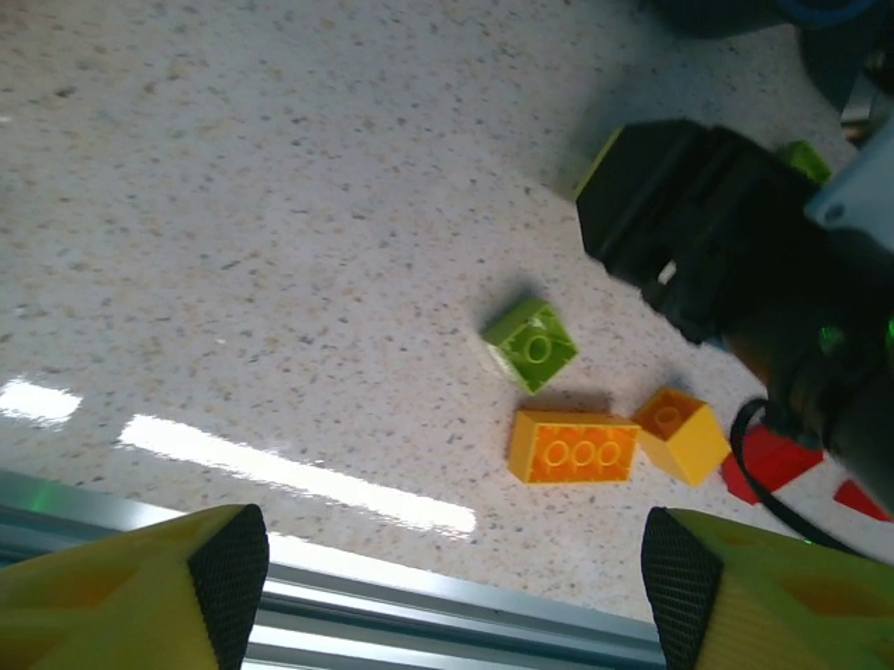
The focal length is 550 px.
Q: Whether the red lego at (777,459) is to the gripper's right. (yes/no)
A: Yes
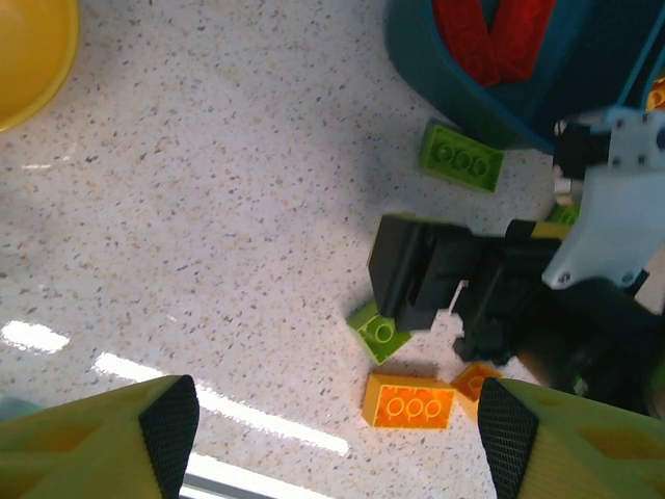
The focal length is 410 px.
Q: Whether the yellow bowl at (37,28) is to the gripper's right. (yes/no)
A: No
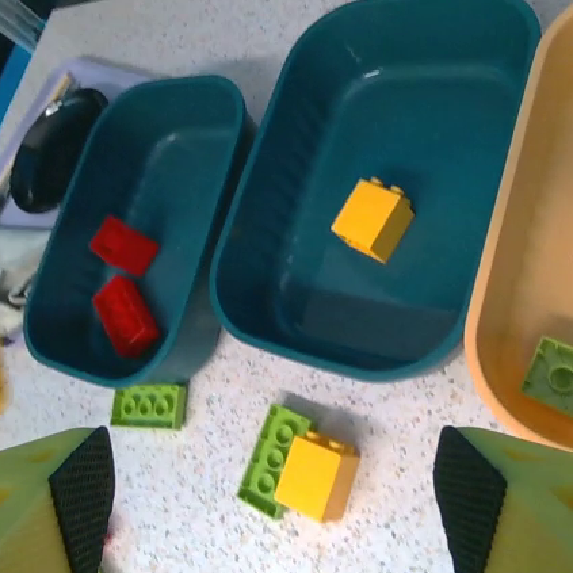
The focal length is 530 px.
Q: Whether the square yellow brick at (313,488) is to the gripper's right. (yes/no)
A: Yes
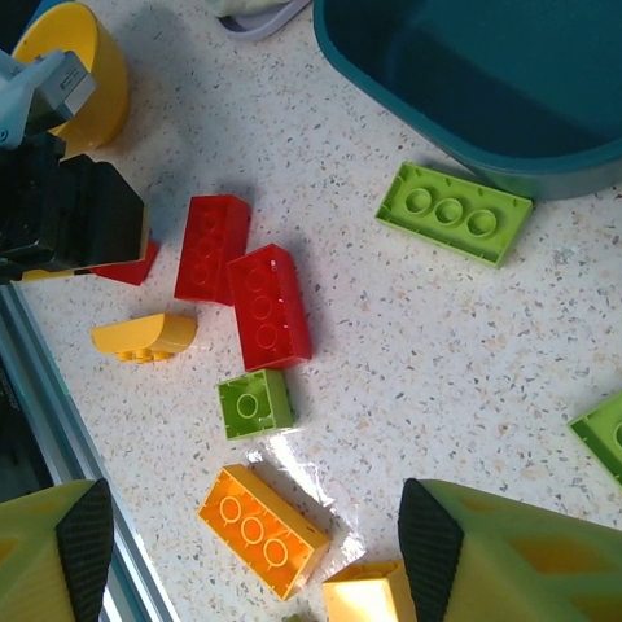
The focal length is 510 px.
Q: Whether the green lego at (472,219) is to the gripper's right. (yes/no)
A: Yes
